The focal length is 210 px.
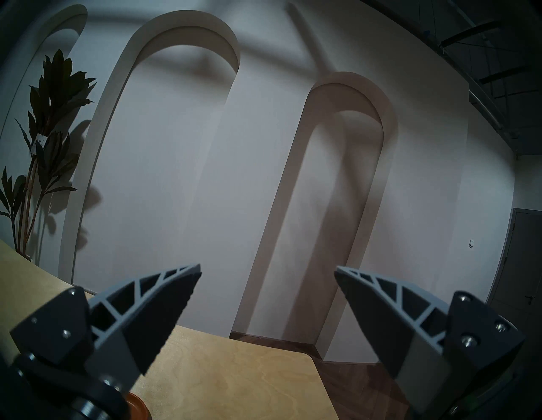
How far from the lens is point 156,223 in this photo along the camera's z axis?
4.638ft

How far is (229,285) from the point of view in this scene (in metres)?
1.36

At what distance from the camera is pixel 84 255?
133.1 centimetres

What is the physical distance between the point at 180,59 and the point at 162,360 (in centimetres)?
179.3

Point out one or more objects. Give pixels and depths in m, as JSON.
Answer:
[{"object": "wall", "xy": [268, 270], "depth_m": 1.587}]

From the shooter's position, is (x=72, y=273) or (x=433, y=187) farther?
(x=433, y=187)

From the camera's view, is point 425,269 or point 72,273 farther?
point 425,269

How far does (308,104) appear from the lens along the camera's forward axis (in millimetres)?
1567

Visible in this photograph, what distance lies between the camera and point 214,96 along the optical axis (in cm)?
142.5

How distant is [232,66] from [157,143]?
0.80 m

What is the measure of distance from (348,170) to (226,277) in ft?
4.11

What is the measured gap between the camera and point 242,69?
128.0 centimetres

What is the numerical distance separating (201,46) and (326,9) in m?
1.03

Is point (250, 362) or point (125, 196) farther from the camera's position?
point (125, 196)

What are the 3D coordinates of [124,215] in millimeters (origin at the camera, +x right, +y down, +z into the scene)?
(-1021, 41, 1373)

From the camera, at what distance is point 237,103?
1.29 metres

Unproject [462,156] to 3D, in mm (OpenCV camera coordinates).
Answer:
(1864, -507, 1659)

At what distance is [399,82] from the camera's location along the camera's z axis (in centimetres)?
149.1
